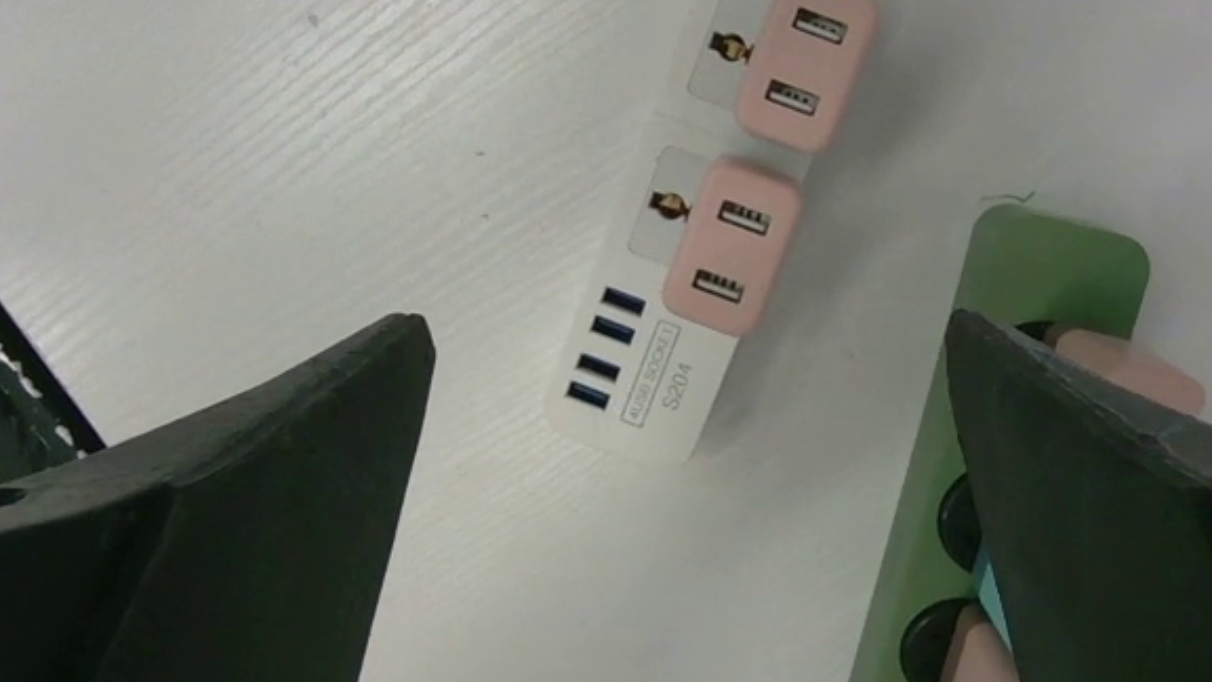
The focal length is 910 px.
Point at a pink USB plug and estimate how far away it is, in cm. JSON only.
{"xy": [817, 34], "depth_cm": 21.7}
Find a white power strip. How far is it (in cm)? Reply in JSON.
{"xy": [642, 360], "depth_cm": 27.3}
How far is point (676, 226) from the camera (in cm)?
26.7
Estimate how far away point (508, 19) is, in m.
0.293
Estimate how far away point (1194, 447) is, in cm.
8.9
